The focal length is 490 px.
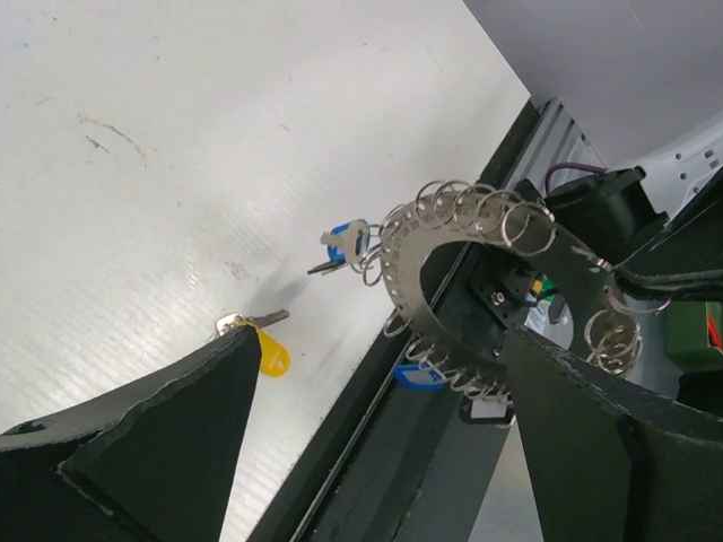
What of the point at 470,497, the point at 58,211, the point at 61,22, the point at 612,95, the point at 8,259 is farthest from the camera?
the point at 612,95

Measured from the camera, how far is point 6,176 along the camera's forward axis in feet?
0.930

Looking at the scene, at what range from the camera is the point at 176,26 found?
375 mm

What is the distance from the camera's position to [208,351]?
0.120 m

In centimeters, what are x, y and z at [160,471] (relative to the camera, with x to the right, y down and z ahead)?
(-3.5, 3.5, 8.6)

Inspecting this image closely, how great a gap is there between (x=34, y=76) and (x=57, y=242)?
0.107 m

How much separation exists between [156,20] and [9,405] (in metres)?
0.276

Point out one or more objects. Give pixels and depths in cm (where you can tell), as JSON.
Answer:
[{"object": "keyring", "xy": [415, 296]}, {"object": "blue tag", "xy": [418, 377]}, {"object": "blue-headed key", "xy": [346, 239]}, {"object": "white tag", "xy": [487, 410], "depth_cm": 28.1}, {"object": "yellow-headed key", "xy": [266, 348]}]

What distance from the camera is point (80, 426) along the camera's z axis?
0.075 metres

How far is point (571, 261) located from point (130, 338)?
24.7cm

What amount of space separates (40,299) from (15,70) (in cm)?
14.1

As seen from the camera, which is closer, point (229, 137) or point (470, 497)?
point (229, 137)

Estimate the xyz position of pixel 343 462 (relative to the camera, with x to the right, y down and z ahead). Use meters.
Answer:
(-0.012, 0.138, 0.352)

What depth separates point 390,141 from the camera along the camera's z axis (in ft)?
1.548

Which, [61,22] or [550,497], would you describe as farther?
[61,22]

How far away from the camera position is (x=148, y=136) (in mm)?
338

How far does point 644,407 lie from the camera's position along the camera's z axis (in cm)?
8.1

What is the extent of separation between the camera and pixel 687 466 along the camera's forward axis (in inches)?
2.27
